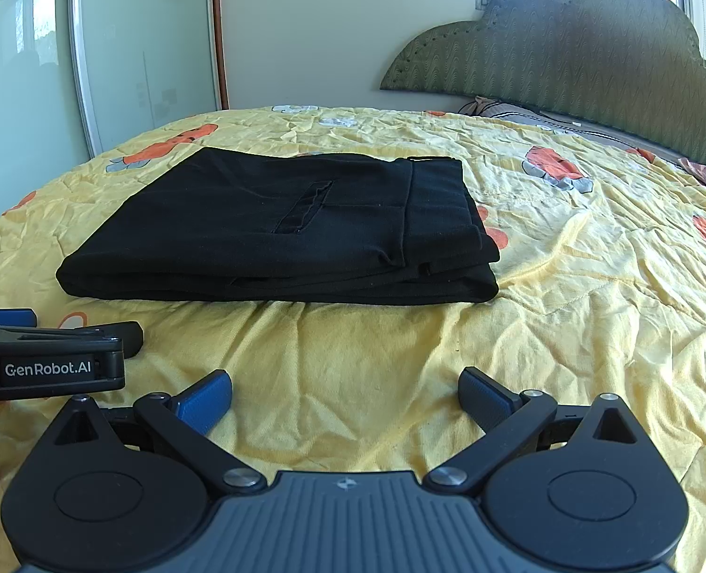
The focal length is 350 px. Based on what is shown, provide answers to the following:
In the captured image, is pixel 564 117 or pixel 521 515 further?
pixel 564 117

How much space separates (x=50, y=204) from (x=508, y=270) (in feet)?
1.781

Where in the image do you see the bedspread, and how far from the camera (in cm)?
[585,283], 19.7 cm

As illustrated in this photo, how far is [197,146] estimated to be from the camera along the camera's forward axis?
47.6cm

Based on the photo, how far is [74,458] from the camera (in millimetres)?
49

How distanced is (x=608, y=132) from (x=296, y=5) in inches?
53.51

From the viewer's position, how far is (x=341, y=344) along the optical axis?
0.171 meters

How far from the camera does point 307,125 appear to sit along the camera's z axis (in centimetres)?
54.2

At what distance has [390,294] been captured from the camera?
0.188 m

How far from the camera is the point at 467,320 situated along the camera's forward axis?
0.182 m

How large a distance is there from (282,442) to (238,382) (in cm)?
3.7

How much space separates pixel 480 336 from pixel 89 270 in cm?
23.9

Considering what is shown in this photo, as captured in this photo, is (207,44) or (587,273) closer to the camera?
(587,273)

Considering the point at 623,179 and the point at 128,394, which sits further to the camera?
the point at 623,179

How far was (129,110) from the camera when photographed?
37.75 inches

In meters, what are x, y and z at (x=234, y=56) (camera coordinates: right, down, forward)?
(-0.538, -1.064, 1.320)

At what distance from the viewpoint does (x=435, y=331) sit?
0.176 m

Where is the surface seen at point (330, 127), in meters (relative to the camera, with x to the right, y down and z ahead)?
(-0.035, -0.256, 0.530)
